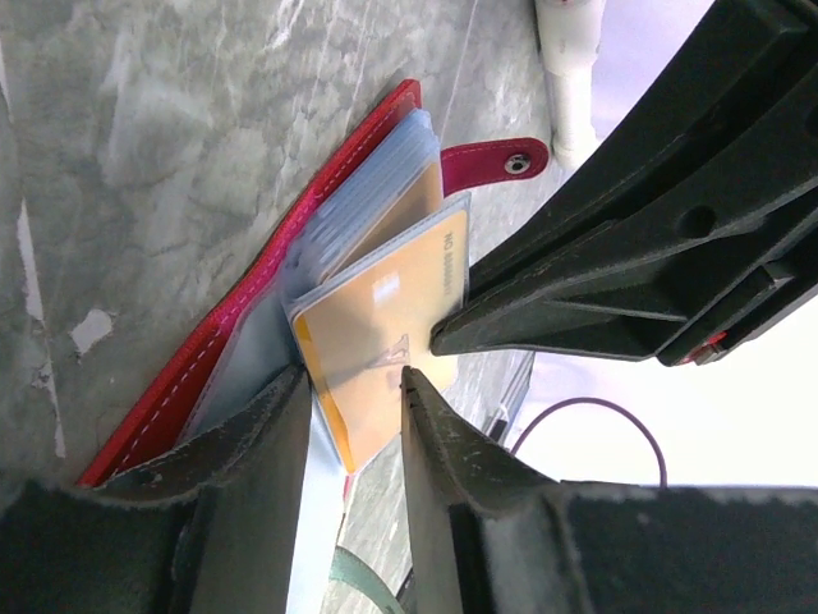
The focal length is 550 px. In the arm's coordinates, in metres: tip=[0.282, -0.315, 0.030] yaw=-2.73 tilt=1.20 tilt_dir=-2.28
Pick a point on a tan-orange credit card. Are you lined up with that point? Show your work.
Tan-orange credit card: pixel (362, 326)
Spot straight below the gripper: (349, 373)
Gap right in the image ≈ 0.003 m
Gap up in the image ≈ 0.014 m
Image right, in the arm's axes = (cos(yaw), sin(yaw)) = (cos(-2.73), sin(-2.73)) = (-0.916, -0.400)
Image up, in the arm's axes = (-sin(yaw), cos(yaw)) = (0.400, -0.916)
Move = gap right * image right + gap up * image up = 0.003 * (-0.916, -0.400) + 0.014 * (0.400, -0.916) = (0.003, -0.014) m
Goal = tip + move = (0.282, -0.315) + (0.003, -0.014) = (0.285, -0.329) m
Distance to move = sqrt(0.003^2 + (-0.014)^2) = 0.014 m
Lined up (within 0.02 m)? 0.014 < 0.02, so yes
